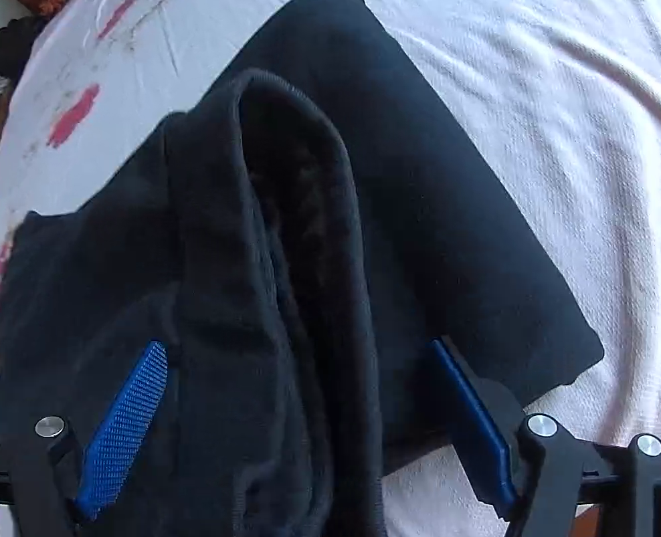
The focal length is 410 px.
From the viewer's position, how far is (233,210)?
0.120m

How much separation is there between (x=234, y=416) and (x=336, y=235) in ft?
0.195

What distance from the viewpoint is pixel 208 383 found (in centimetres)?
11.5

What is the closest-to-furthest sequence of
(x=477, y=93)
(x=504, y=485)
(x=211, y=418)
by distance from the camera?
(x=504, y=485)
(x=211, y=418)
(x=477, y=93)

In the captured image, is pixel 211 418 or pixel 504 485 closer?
pixel 504 485

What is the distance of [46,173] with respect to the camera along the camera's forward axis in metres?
0.385

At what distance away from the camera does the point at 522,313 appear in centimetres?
11.2

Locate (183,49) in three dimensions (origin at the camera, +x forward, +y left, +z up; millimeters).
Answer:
(317, 130, 197)

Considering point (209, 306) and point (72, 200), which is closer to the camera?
point (209, 306)

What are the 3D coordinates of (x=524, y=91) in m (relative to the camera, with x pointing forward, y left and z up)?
(0.161, -0.090, 0.078)

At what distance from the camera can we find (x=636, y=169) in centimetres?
13.0

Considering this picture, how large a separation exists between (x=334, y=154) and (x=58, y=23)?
1.220m

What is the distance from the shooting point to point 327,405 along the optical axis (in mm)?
114

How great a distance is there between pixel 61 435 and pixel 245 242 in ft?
0.241

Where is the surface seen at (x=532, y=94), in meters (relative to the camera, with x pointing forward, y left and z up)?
(0.159, -0.093, 0.076)

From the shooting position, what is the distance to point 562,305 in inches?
4.39

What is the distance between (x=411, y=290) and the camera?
0.125 meters

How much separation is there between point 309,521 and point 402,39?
22.6cm

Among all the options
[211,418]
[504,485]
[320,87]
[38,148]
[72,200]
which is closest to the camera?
[504,485]

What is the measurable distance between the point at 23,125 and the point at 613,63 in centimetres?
81.9

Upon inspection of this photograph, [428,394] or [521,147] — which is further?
[521,147]

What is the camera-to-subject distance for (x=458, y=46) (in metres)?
0.184

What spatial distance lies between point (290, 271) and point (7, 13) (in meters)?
2.064
